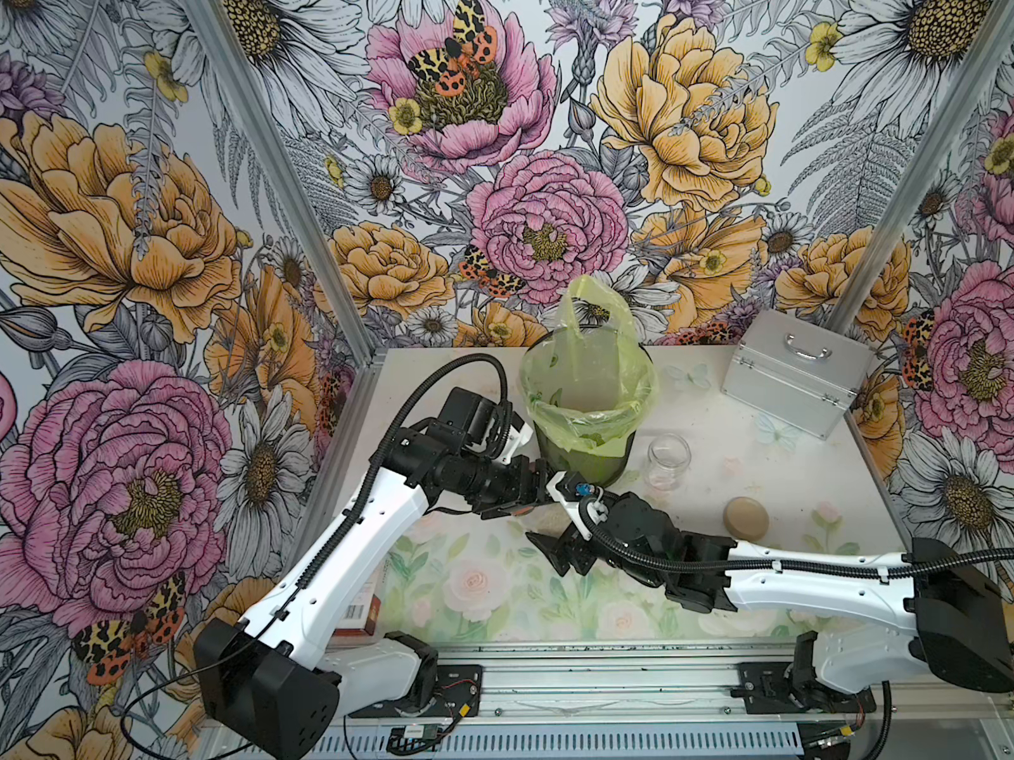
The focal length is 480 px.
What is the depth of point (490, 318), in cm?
120.3
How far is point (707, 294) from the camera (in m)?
1.151
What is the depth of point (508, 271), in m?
1.096
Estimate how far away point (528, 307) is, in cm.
117.4
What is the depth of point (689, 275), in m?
1.109
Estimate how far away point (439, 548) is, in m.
0.906
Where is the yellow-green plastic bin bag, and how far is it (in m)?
(589, 382), 0.987 m
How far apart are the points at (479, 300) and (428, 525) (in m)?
0.534
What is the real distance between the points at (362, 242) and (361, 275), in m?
0.091
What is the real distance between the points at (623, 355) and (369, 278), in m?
0.636
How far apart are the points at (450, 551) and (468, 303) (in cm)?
58.1
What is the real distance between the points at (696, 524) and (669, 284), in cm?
54.3
